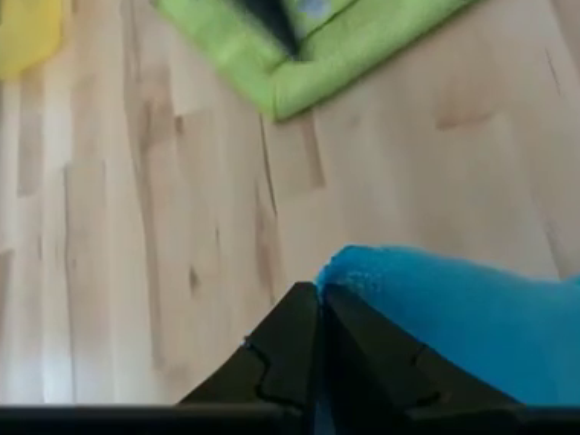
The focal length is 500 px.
Operator: What's the depth of the point at [127, 17] in this frame, in cm?
Robot: 52.0 cm.
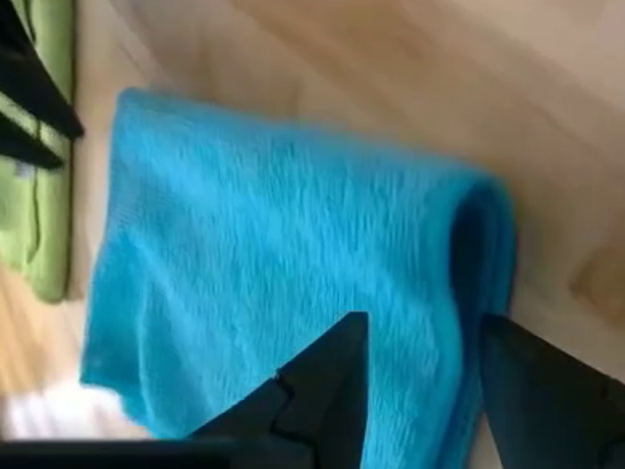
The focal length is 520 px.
Operator: What's the depth of the point at [293, 370] in this frame, in cm?
Robot: 7.8 cm.
